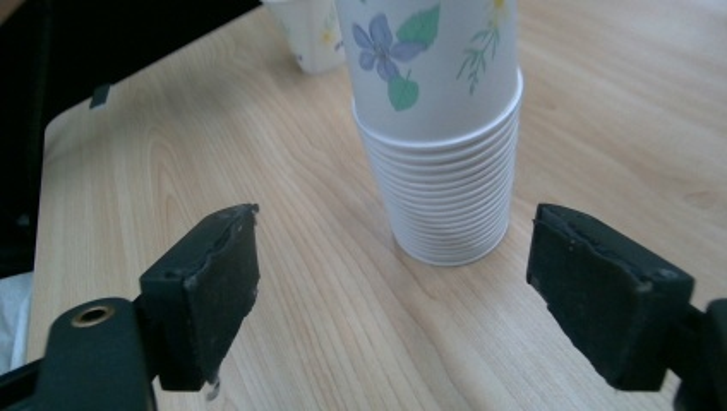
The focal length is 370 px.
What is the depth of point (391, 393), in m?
0.188
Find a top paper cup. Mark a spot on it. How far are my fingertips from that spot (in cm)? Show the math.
Where the fingertips would meet: pixel (392, 226), depth ≈ 11.2 cm
Top paper cup: pixel (431, 47), depth ≈ 11.8 cm
Forward = object depth - fingertip depth = 11.8 - 11.2 = 0.6 cm
Right of the fingertips ≈ 1.3 cm
Down from the fingertips ≈ -5.7 cm
Straight-line distance = √(forward² + right² + down²) = √(0.6² + 1.3² + (-5.7)²) = 5.9 cm
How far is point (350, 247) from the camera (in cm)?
24.5
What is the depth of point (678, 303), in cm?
6.1
